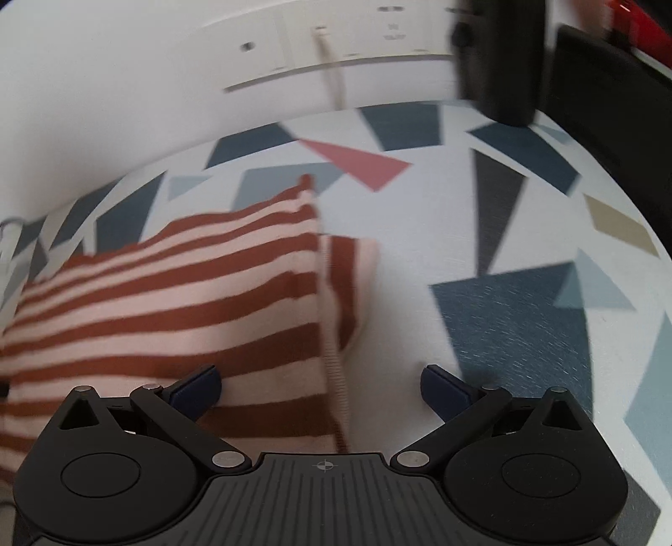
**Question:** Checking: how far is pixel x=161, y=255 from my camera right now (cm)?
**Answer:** About 23.5 centimeters.

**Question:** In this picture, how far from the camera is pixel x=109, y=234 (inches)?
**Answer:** About 11.6 inches.

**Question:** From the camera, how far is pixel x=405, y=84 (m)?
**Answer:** About 0.330 meters.

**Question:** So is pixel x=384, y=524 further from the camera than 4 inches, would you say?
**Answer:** No.

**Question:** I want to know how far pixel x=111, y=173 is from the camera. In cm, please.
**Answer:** About 37.7 centimeters.

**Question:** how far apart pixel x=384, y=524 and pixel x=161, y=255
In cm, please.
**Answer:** About 25.1 centimeters.

